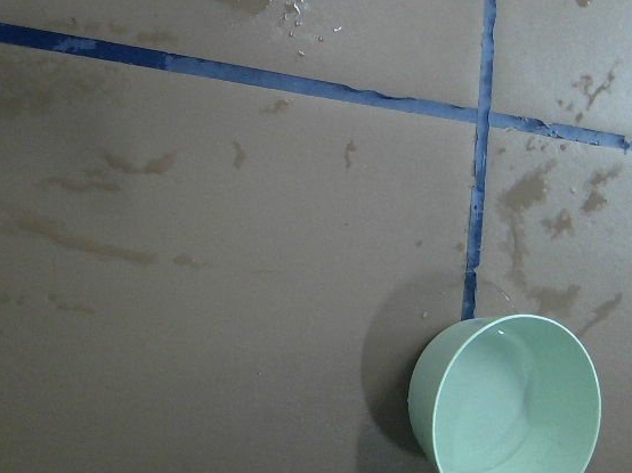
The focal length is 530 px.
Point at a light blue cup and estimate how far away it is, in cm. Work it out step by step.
Position in the image: (504, 396)
Edges: (410, 393), (599, 393)
Apparent size = 599 - 410 = 189 px
Physical size ≈ 11.8 cm
Distance = focal length · physical size / apparent size = 530 · 11.8 / 189 = 33.1 cm
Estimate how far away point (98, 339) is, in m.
0.284
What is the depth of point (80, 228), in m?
0.282
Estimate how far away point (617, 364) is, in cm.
38.7
